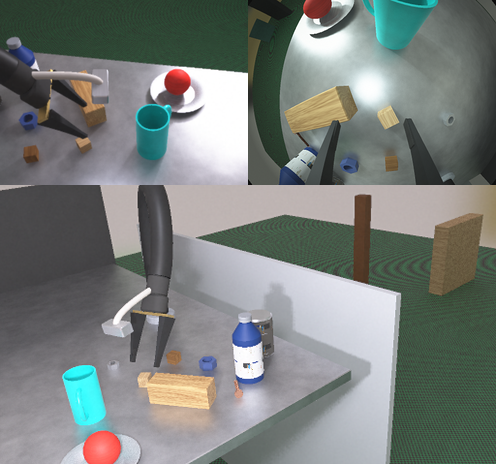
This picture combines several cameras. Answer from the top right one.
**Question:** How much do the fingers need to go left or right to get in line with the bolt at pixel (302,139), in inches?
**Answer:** 7.2 inches to the left to line up with the bolt at pixel (302,139).

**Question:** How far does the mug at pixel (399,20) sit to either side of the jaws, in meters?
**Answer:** That's 0.028 meters to the right.

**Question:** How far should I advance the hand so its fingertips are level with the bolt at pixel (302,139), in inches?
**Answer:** Approximately 0.7 inches.

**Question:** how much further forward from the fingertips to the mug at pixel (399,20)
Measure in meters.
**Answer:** That'd be 0.037 meters.

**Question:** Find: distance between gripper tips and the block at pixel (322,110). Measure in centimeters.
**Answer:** Around 7.3 centimeters to the block at pixel (322,110).

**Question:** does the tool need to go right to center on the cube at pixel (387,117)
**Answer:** yep

